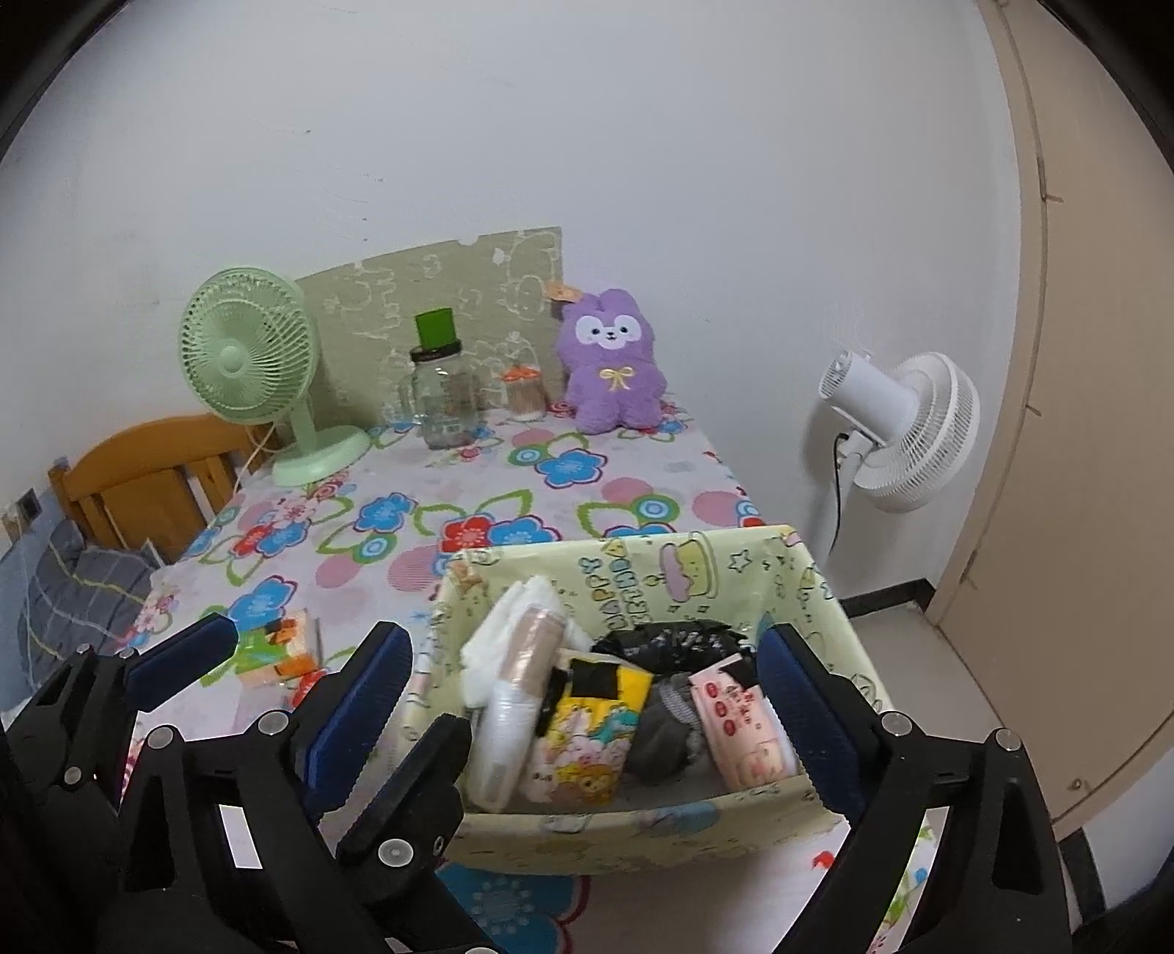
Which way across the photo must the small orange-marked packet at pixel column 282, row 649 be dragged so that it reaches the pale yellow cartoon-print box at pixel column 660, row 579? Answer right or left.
right

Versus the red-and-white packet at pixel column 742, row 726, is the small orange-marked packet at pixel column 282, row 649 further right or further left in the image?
left

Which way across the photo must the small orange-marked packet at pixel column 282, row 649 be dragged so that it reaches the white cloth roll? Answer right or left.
right

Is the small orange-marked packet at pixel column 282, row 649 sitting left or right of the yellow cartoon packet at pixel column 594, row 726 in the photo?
left

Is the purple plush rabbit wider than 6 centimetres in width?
yes

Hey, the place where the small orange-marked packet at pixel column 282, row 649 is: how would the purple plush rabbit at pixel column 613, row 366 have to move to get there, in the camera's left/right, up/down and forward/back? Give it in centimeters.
left by 26.4 centimetres; down by 28.8 centimetres; back by 30.1 centimetres

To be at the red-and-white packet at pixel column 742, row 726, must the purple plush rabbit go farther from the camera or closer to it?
closer

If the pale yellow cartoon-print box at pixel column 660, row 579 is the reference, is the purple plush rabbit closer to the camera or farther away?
farther

